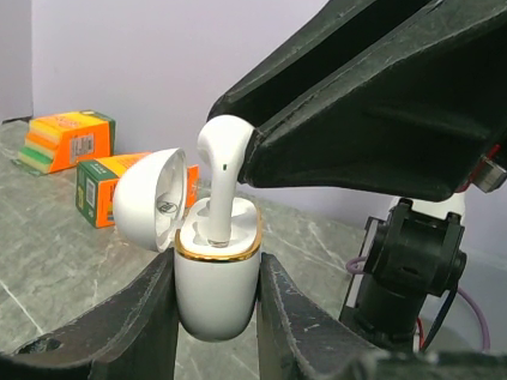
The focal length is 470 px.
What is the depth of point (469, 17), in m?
0.114
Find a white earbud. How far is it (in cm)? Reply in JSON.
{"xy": [224, 137], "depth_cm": 11.2}
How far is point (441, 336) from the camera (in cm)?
53.8
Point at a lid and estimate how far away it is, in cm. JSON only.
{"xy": [150, 193], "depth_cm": 12.7}
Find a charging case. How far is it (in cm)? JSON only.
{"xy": [216, 277], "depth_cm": 11.4}
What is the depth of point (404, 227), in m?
0.443
